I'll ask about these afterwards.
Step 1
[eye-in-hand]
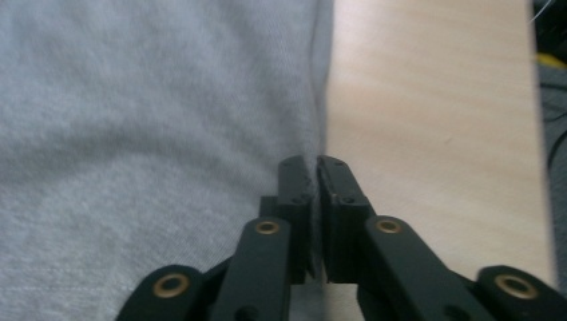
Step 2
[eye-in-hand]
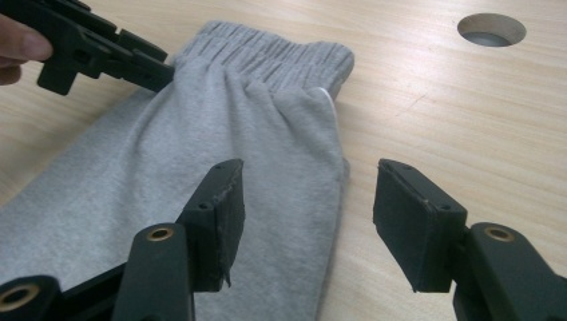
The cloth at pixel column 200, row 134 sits 16 centimetres from the camera.
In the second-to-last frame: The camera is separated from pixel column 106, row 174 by 12 centimetres.
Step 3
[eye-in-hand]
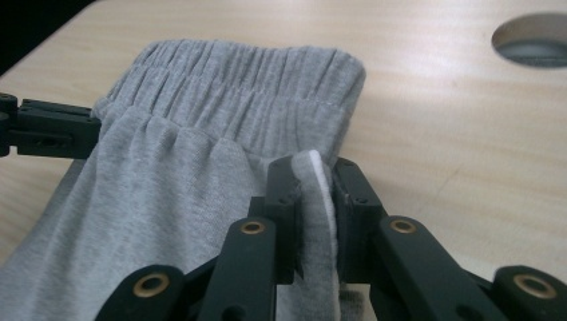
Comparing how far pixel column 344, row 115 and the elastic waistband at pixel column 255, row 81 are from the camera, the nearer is pixel column 344, row 115.
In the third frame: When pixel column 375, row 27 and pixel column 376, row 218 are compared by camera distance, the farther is pixel column 375, row 27.
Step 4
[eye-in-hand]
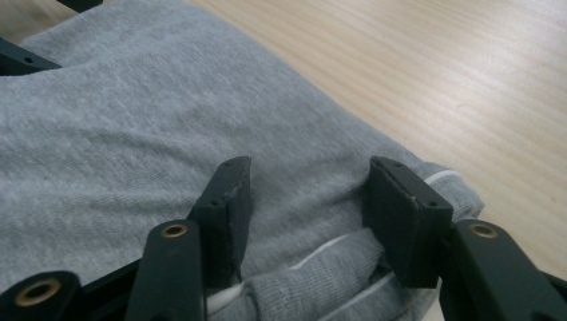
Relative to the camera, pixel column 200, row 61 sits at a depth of 16 centimetres.
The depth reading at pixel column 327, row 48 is 18 centimetres.
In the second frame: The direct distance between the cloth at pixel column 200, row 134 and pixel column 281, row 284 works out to 9 centimetres.
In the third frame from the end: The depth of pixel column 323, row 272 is 14 centimetres.
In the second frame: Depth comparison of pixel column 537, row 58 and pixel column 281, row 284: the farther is pixel column 537, row 58.
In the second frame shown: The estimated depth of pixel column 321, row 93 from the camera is 16 centimetres.
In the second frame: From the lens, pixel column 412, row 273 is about 8 centimetres away.
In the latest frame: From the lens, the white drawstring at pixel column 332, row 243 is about 9 centimetres away.
